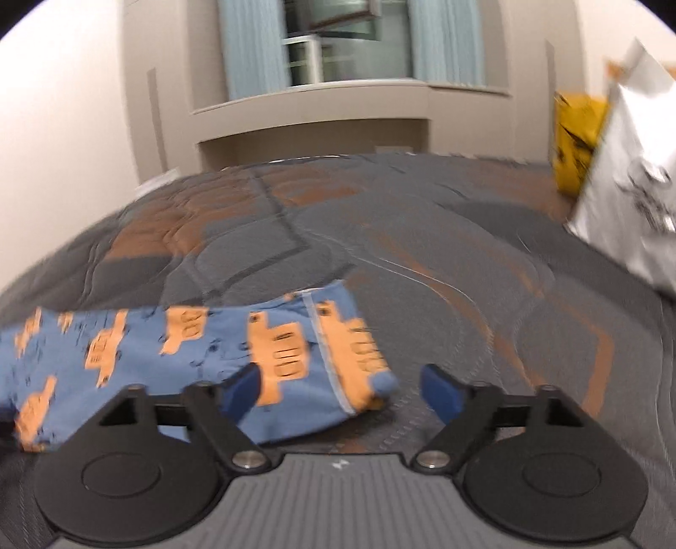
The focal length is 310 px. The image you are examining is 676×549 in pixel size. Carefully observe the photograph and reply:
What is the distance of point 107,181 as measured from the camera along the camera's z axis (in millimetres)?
1461

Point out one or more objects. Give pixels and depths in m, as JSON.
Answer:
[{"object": "pants", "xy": [203, 346], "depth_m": 0.235}]

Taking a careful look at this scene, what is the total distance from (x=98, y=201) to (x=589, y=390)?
7.121ft

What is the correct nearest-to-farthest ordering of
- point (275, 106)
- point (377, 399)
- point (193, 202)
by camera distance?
point (377, 399), point (193, 202), point (275, 106)

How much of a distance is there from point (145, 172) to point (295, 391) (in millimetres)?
2166

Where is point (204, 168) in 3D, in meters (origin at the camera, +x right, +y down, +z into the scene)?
(-0.853, -0.780, 1.701)

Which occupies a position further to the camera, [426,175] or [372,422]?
[426,175]

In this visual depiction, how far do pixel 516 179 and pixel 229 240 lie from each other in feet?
2.48

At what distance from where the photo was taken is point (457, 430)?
0.07m

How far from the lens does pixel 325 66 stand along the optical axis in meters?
1.89

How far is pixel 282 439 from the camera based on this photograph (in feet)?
0.56

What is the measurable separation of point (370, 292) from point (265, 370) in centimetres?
14.4

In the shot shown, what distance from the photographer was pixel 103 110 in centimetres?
126.5

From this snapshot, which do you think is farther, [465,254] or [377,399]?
[465,254]

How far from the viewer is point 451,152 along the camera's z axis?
1505 mm

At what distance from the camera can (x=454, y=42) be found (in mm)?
1456

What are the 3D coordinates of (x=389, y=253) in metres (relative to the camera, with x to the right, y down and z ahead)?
(0.059, -0.050, 0.382)

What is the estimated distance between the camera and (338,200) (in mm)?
590
